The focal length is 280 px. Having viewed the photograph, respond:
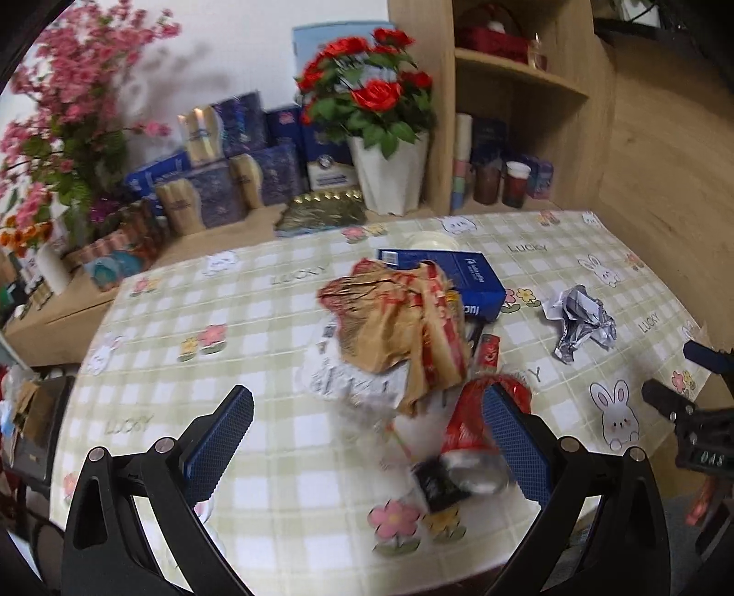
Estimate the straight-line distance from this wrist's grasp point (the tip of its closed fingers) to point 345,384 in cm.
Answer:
15.0

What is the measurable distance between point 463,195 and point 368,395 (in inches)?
22.02

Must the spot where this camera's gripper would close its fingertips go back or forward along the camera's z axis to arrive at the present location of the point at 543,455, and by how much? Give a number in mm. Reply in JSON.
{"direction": "back", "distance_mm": 67}

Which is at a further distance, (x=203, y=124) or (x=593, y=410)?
(x=203, y=124)

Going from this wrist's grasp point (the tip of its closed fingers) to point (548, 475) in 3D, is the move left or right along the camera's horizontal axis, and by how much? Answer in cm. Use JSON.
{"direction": "right", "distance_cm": 5.4}

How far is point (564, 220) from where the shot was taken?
549mm

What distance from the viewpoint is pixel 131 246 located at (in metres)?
0.495

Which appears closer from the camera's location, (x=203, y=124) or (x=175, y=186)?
(x=203, y=124)

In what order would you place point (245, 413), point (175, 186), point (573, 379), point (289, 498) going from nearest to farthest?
point (245, 413)
point (289, 498)
point (573, 379)
point (175, 186)

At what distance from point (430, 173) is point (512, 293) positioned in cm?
36.0

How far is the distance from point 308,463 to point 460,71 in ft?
3.301

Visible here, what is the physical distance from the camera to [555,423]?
8.99 inches

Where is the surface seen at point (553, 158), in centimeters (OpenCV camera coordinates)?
(56.1, -43.4, 61.6)

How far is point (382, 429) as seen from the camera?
240mm

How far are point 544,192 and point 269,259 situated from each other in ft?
2.578

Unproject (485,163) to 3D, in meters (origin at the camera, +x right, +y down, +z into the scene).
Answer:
(0.391, -0.461, 0.778)

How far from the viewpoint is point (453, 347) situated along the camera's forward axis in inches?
8.24

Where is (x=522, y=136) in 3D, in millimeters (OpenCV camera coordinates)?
(523, -559, 706)

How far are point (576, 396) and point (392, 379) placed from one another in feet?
0.724

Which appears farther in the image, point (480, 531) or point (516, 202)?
point (516, 202)

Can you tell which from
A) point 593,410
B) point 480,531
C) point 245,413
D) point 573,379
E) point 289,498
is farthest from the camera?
point 573,379

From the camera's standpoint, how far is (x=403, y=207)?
60.0 centimetres

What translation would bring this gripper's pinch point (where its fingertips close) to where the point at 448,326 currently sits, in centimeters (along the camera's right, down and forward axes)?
(6.6, -1.8, 8.5)

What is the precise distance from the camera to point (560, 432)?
0.220 meters

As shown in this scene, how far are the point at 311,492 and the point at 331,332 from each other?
190 millimetres

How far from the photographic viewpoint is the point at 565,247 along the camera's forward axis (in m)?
0.462

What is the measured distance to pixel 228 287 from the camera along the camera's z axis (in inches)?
16.73
